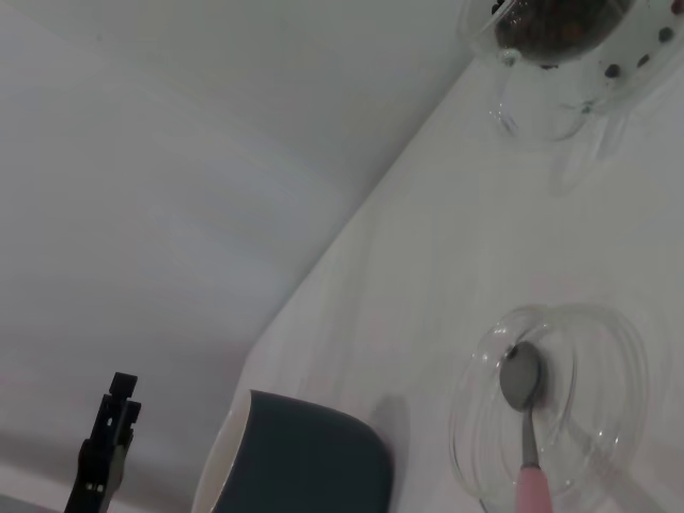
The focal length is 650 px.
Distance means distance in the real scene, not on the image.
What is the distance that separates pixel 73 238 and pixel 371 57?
1.667 feet

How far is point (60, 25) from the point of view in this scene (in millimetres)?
622

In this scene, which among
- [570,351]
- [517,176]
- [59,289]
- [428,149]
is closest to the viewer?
[570,351]

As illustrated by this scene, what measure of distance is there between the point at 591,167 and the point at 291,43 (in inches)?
14.55

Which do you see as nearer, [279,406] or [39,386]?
[279,406]

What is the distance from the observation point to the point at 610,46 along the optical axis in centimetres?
31.1

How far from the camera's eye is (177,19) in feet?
1.963

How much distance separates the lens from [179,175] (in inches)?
29.64

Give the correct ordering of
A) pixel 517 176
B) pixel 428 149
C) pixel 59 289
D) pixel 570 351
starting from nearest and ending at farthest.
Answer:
pixel 570 351 < pixel 517 176 < pixel 428 149 < pixel 59 289

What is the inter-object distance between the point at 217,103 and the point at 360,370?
13.05 inches

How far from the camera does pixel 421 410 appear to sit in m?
0.366

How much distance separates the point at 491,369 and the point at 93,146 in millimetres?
585

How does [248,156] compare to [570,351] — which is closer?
[570,351]

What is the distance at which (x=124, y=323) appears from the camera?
1.022m

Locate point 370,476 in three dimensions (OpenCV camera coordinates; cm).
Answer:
(1.1, 11.8, 35.3)

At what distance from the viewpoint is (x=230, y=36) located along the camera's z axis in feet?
1.976

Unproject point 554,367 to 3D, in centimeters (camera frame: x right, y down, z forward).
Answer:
(8.4, 4.5, 26.7)

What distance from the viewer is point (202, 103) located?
0.666 m

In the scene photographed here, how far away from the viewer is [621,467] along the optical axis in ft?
0.698

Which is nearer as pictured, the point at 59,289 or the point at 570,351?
the point at 570,351

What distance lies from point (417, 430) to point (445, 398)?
0.097ft

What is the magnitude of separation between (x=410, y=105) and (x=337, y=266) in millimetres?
187

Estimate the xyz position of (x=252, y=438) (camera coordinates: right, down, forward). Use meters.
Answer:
(-0.049, 0.092, 0.331)
